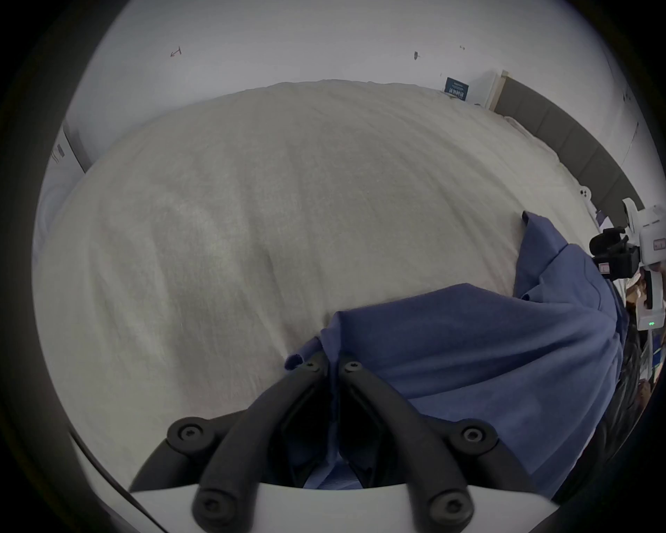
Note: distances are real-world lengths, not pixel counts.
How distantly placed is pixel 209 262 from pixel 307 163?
12.0 cm

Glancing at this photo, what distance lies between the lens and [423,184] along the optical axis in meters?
0.16

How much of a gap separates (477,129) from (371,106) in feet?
0.94

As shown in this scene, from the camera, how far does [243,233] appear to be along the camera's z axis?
12.2 cm

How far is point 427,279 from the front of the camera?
11.4cm

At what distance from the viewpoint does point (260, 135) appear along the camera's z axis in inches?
7.85

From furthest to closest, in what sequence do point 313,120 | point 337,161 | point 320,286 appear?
point 313,120 → point 337,161 → point 320,286

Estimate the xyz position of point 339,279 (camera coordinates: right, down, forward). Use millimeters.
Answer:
(4, 7, 110)

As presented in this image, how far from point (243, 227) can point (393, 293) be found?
0.10 meters

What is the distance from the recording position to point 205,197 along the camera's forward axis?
139 millimetres

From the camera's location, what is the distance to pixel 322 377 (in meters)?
0.08

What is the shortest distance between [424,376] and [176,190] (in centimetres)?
26.5

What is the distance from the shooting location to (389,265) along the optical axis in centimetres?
11.7

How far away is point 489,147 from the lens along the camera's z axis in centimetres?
26.8

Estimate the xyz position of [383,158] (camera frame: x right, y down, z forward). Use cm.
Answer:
(5.1, -11.0, 17.9)

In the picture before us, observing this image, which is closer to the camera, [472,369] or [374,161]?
[472,369]

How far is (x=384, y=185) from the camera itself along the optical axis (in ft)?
0.51

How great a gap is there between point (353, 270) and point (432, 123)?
1.178 ft

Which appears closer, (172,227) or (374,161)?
(172,227)

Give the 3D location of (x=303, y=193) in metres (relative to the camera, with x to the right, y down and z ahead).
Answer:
(-0.022, -0.056, 0.143)

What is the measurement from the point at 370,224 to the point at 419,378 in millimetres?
112

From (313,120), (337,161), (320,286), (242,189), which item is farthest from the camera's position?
(313,120)

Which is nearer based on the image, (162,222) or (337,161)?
(162,222)
